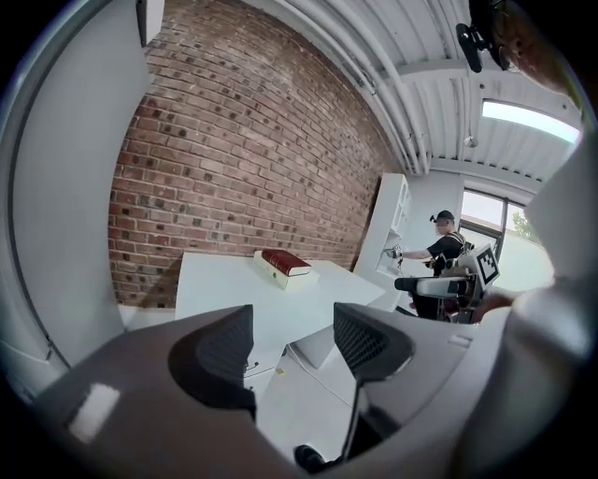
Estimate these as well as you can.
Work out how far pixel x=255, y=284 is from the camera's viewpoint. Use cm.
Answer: 59.0
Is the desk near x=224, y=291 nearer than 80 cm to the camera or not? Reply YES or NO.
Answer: YES
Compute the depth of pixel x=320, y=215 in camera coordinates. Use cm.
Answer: 116.5
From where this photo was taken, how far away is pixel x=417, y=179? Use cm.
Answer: 220.5
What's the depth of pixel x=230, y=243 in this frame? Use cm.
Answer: 77.9
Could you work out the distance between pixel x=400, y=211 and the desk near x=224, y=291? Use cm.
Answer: 200.4
